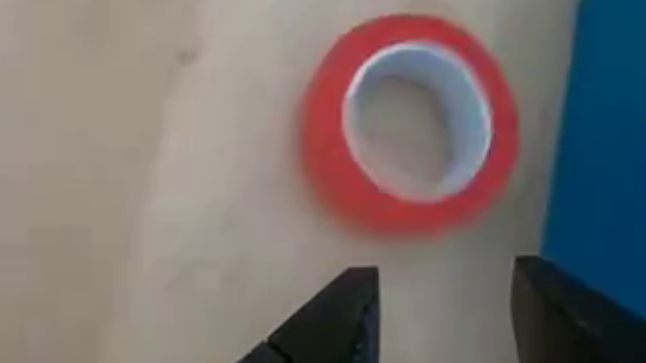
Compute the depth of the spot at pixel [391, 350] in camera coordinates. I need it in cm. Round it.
19 centimetres
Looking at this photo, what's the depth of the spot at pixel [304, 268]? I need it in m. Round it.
0.19 metres
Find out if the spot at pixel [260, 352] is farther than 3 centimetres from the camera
yes
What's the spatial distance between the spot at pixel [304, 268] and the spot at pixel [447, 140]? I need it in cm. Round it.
6 centimetres
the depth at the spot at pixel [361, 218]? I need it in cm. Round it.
19 centimetres
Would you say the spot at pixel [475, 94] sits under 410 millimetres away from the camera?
yes
